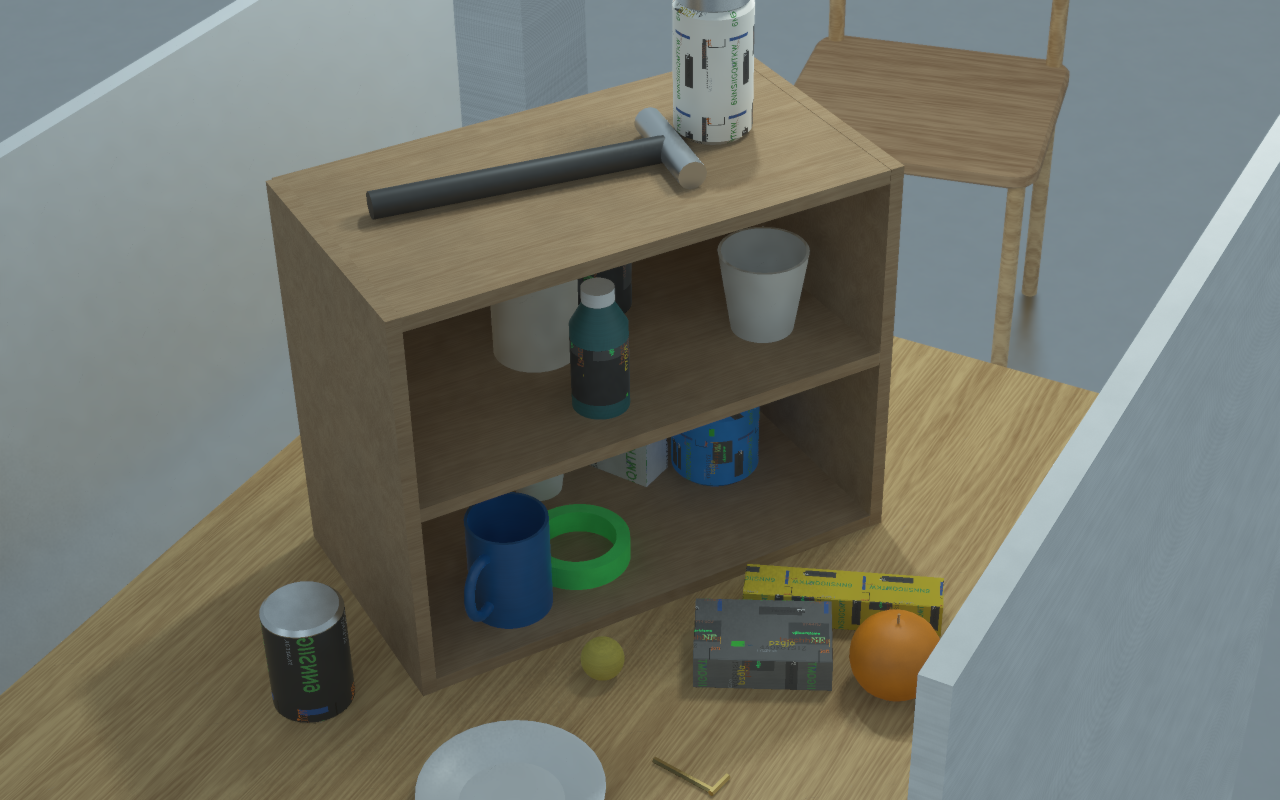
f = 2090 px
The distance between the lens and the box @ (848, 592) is 1.94 metres.
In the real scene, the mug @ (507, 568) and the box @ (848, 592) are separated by 0.32 metres, point to point.
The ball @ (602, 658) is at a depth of 1.88 metres.
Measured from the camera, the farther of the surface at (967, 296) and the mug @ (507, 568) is the surface at (967, 296).
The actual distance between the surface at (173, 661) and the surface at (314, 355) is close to 0.32 metres.
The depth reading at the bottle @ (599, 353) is 1.84 metres.
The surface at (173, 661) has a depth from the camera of 1.93 metres.
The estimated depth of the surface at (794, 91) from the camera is 1.97 metres.
